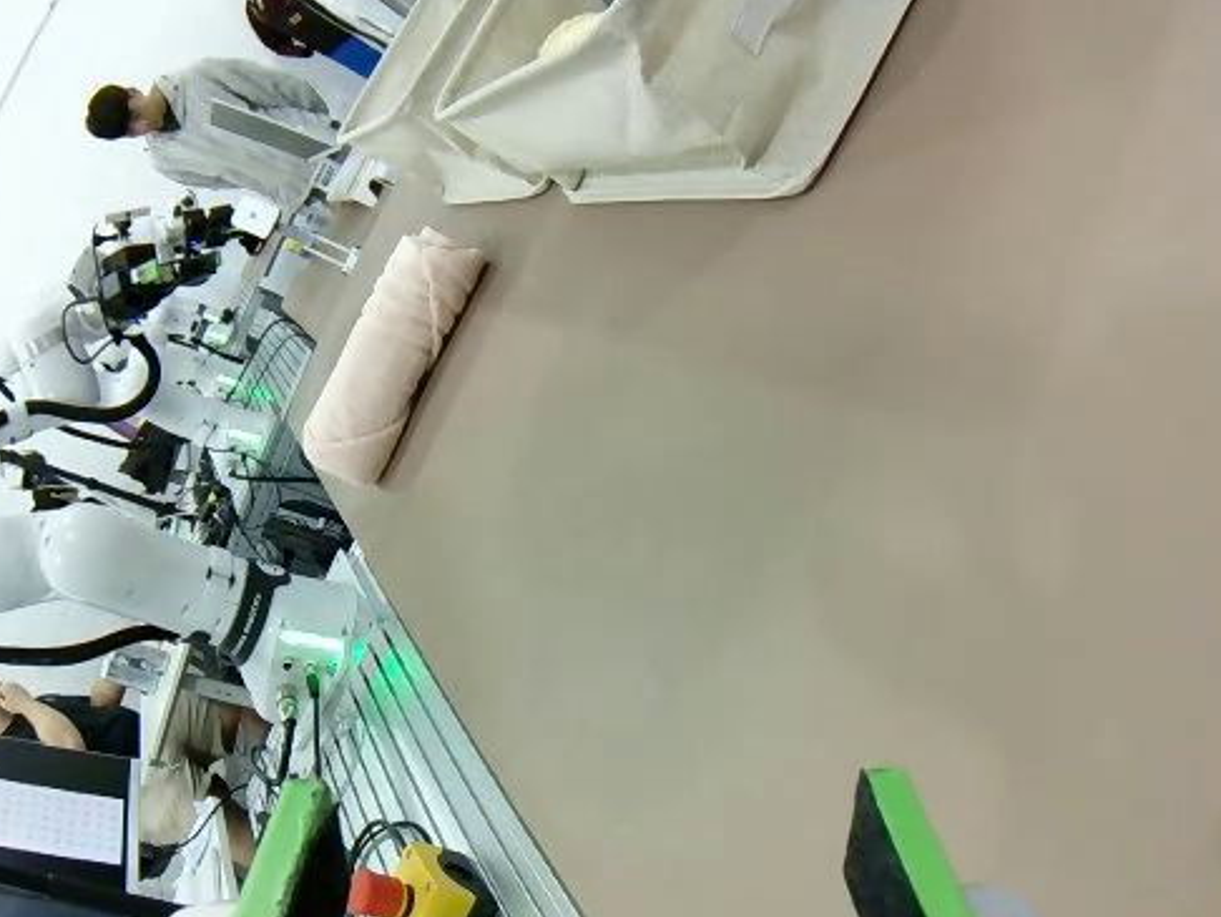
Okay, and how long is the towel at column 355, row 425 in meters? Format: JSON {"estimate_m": 0.213}
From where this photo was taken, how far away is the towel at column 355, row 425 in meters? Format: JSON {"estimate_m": 0.710}
